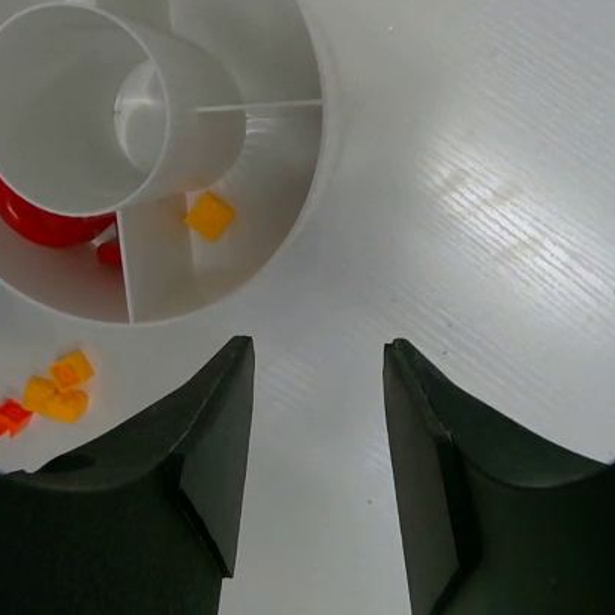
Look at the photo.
width across the single yellow-orange brick seen at 207,216 (cm)	1.7
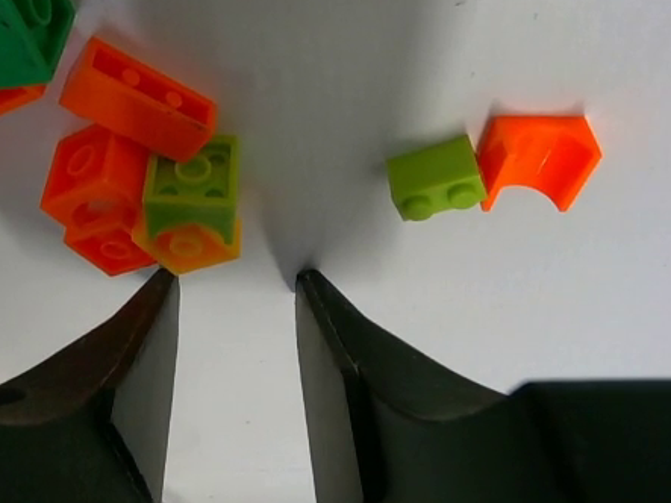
width across the lime brick seen at 435,178 (cm)	1.6
